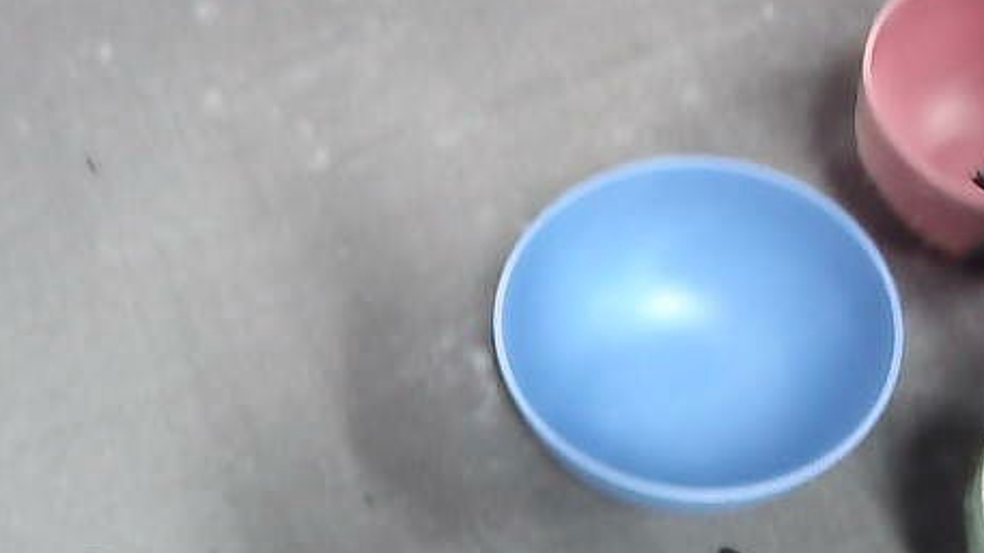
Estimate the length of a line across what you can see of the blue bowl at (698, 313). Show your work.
Real span ~ 15.0 cm
Edge pixels: (494, 333), (901, 333)
Apparent span = 901 - 494 = 407 px
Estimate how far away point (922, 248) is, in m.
0.46
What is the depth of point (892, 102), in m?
0.46
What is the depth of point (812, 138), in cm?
49.7
